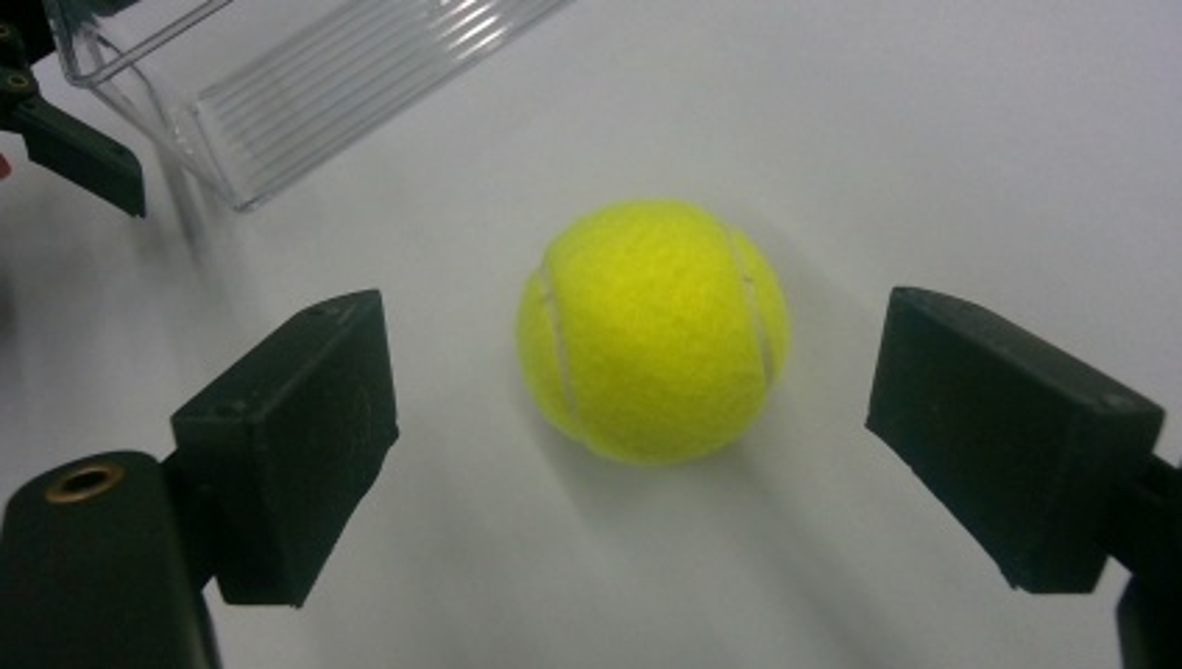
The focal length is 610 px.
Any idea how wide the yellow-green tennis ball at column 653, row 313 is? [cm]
5.8 centimeters.
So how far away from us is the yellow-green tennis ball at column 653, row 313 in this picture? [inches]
4.9 inches.
